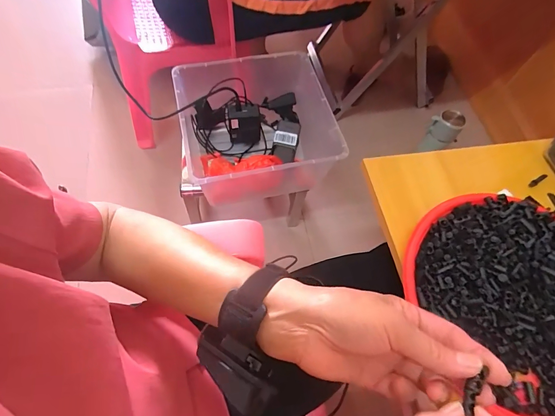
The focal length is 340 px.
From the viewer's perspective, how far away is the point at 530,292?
36.8 centimetres

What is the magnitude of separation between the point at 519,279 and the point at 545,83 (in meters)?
1.056

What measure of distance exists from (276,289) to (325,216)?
0.735 m

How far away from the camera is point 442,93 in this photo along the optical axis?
1.316 meters

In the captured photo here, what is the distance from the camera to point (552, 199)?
0.458 metres

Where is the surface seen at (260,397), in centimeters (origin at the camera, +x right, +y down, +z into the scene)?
(-1.2, 13.5, 24.3)

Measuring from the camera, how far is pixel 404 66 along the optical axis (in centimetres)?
114.7

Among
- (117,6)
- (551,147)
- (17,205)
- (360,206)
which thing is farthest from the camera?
(360,206)

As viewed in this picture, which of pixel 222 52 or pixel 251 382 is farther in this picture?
pixel 222 52

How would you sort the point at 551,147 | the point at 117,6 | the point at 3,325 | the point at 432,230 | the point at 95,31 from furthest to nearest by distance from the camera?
the point at 95,31, the point at 117,6, the point at 551,147, the point at 432,230, the point at 3,325

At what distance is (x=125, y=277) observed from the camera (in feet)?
1.036

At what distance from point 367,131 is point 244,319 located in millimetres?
1030

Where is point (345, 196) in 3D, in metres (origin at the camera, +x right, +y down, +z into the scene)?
(0.185, -0.032, 0.947)

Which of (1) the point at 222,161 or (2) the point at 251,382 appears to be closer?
(2) the point at 251,382

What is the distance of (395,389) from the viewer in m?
0.255

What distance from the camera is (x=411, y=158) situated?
1.518ft

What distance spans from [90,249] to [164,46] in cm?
70.5

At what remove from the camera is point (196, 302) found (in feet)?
0.895

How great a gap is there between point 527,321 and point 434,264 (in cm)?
10.3

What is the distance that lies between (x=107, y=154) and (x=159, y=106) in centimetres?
38.3

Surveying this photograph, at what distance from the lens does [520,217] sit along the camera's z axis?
0.391m

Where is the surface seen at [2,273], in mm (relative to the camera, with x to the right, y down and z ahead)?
(-155, 37, 185)

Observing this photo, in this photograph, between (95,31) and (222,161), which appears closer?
(222,161)
